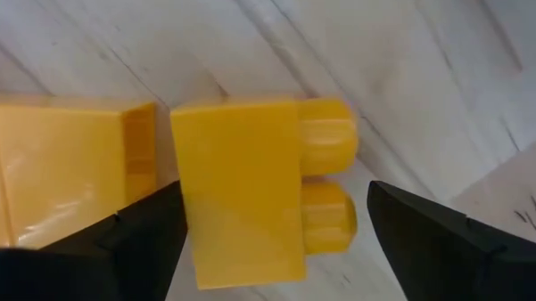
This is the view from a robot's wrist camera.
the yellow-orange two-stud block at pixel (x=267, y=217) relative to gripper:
Left by 6 millimeters, down by 0 millimeters, back by 17 millimeters
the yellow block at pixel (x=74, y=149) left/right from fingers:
Left by 64 millimeters
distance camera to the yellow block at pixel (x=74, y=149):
86 millimeters
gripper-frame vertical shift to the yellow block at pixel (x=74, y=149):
Up by 23 millimeters
